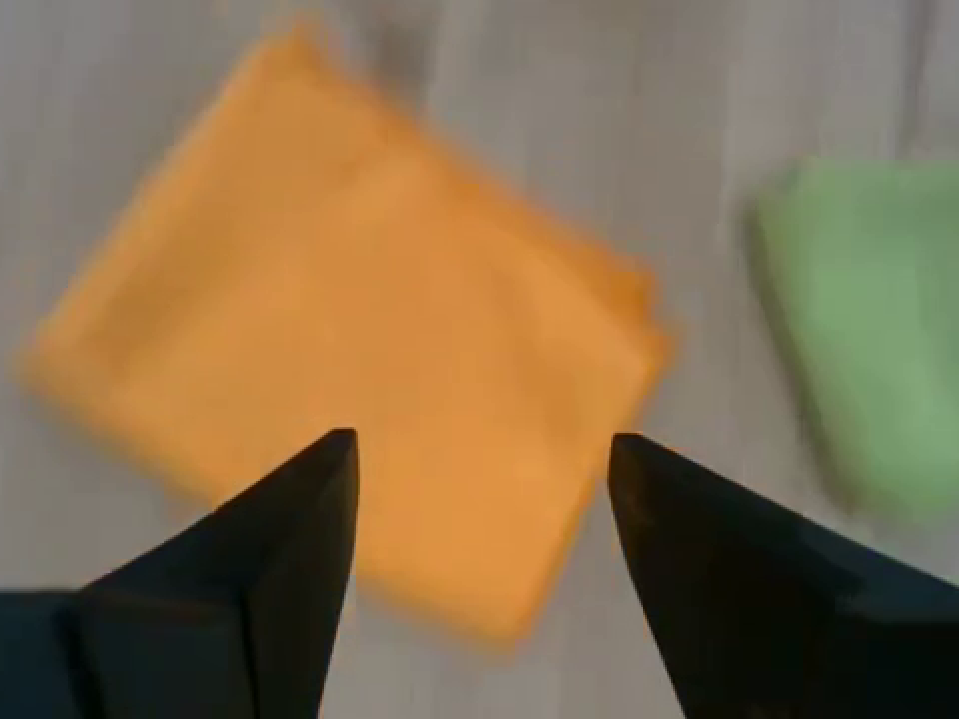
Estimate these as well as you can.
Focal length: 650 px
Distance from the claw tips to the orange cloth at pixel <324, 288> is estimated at 0.158 meters.
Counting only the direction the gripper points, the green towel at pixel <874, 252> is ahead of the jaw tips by 0.198 meters.
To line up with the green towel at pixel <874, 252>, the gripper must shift right.
